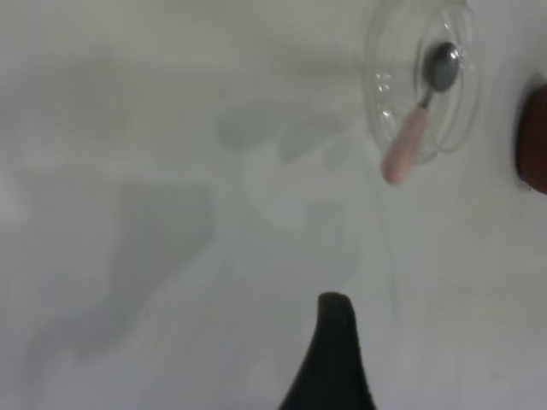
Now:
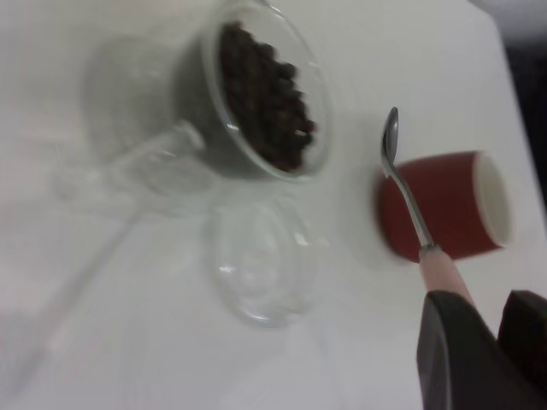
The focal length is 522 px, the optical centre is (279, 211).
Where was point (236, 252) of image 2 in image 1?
[398, 62]
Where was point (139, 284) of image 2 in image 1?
[310, 24]
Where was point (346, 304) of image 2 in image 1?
[463, 192]
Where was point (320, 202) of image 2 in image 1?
[482, 71]
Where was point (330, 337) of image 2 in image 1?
[439, 213]
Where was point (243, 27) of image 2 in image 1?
out of view
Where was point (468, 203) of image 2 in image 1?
out of view
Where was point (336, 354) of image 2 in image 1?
[437, 234]
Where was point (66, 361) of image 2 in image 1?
[223, 51]
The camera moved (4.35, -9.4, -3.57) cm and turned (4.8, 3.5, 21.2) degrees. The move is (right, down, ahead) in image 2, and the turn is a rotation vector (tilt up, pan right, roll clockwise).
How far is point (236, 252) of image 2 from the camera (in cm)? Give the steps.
Match in image 1: (398, 62)
Lens distortion: small
With the camera's turn undone = (398, 62) rotated by (-4.8, -3.5, -21.2) degrees = (311, 83)
Parallax in y = 83 - 252 = -169 px
Pixels from centre = 83 - 211 = -128 px
Depth = (focal length * move down - pixels from centre * move ahead) / parallax = (522 * (-9.4) - (-128) * (-3.57)) / (-169) = (-4906.8 - 456.96) / (-169) = -5363.76 / (-169) = 31.7 cm
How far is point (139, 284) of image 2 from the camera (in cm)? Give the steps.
Match in image 1: (310, 24)
Lens distortion: small
With the camera's turn undone = (310, 24) rotated by (-4.8, -3.5, -21.2) degrees = (218, 78)
Parallax in y = 78 - 284 = -206 px
Pixels from centre = 78 - 211 = -133 px
Depth = (focal length * move down - pixels from centre * move ahead) / parallax = (522 * (-9.4) - (-133) * (-3.57)) / (-206) = (-4906.8 - 474.81) / (-206) = -5381.61 / (-206) = 26.1 cm
